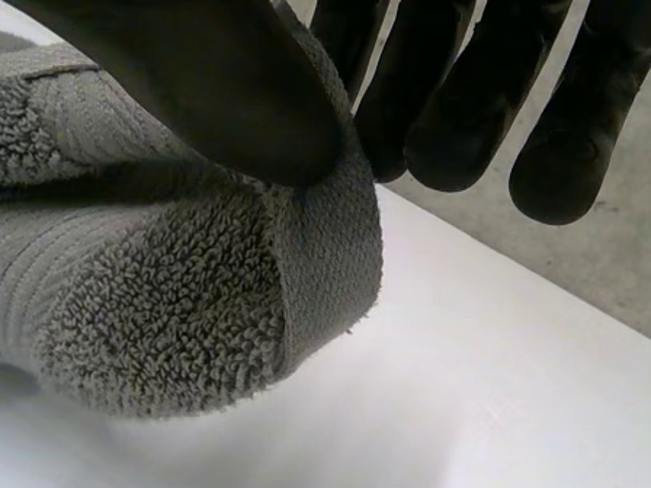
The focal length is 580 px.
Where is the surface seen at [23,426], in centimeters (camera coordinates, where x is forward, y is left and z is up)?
(21.0, 10.5, -6.4)

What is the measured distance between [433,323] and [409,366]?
0.077 metres

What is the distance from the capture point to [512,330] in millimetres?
474

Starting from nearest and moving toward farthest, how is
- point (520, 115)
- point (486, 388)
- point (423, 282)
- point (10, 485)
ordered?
1. point (10, 485)
2. point (486, 388)
3. point (423, 282)
4. point (520, 115)

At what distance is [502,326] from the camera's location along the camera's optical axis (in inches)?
18.68

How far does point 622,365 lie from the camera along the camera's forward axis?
51.3 centimetres

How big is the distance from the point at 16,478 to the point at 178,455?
0.055 metres

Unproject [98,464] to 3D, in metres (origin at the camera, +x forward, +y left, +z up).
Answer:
(0.210, 0.080, -0.077)

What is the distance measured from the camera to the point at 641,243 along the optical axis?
61.6cm

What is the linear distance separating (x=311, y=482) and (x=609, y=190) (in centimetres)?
52.1

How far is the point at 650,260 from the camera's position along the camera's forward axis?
61.6 centimetres

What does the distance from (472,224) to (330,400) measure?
44.1 cm

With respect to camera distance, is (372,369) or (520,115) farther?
(520,115)

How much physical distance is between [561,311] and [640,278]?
0.126m

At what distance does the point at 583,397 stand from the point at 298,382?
0.239 meters

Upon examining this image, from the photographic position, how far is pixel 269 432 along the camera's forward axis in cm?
25.6

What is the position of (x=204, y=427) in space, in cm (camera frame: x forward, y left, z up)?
(24.5, 5.0, -7.6)

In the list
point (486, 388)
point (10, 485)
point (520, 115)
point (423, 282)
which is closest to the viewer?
point (10, 485)

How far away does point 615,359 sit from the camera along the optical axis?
515 millimetres

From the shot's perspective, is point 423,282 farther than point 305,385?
Yes

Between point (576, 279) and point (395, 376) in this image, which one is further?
point (576, 279)

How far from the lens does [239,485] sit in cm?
22.4

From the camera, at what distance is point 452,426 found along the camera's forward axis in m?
0.310
